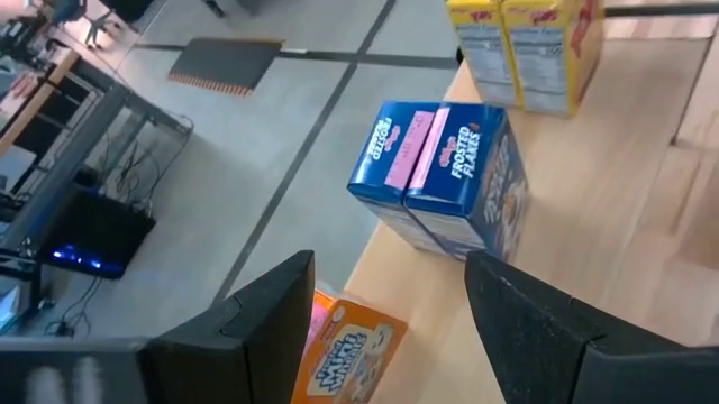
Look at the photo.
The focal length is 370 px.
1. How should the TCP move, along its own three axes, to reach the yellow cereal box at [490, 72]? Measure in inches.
right: 3.9 in, up: 2.2 in and forward: 9.2 in
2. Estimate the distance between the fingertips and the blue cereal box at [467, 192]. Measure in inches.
3.9 in
